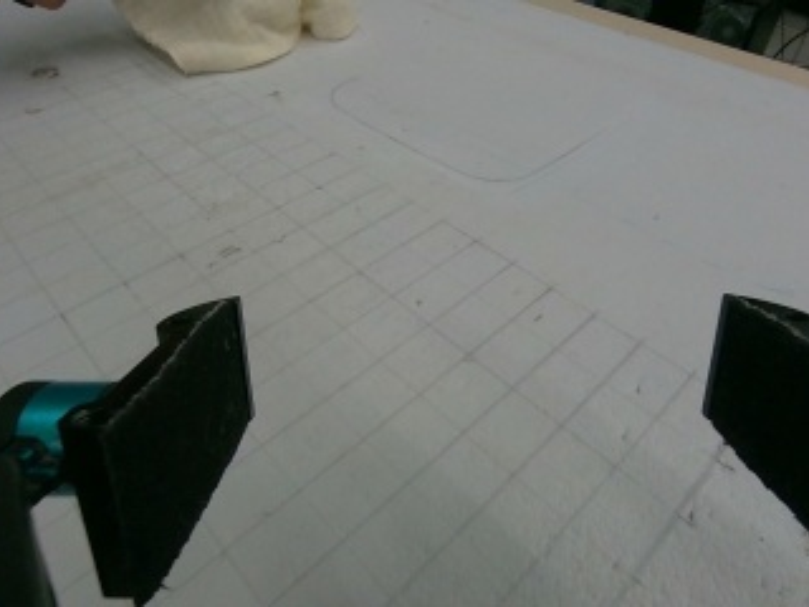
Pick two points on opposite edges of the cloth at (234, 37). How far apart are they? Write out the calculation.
Actual size: about 13.4 cm
Opposite edges: (140, 37), (347, 37)
Size in pixels = 347 - 140 = 207 px
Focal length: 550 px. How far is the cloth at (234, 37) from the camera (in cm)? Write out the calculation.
Depth = focal length * actual size / size in pixels = 550 * 13.4 / 207 = 35.6 cm
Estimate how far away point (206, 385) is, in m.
0.084
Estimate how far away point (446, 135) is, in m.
0.294
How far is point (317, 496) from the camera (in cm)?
15.3
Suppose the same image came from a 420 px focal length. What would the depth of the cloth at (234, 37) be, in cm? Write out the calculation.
Depth = focal length * actual size / size in pixels = 420 * 13.4 / 207 = 27.2 cm
